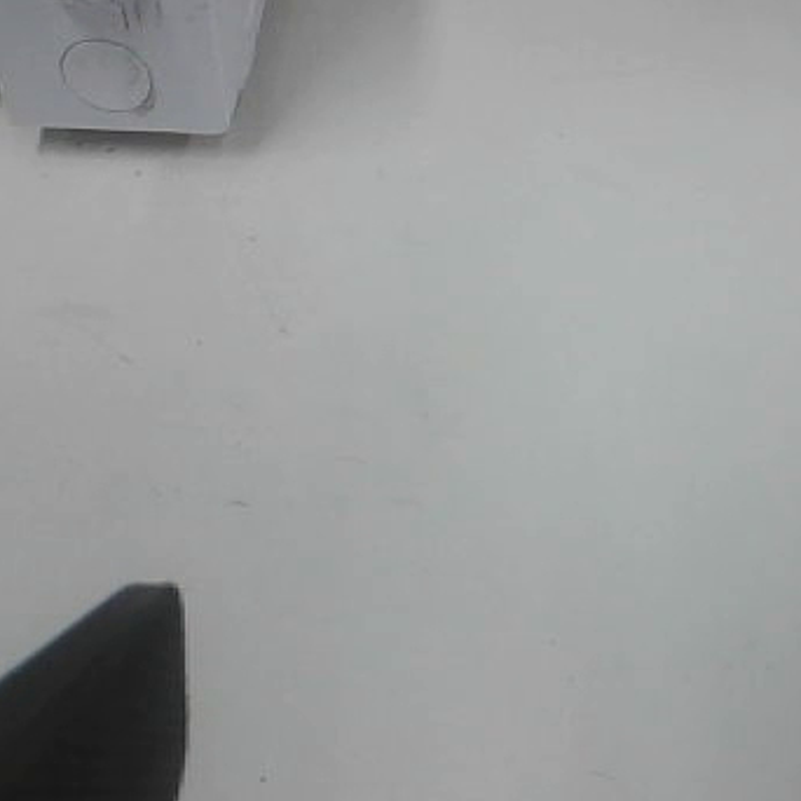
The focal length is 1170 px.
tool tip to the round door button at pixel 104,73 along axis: 39.3 centimeters
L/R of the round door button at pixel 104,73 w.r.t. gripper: left
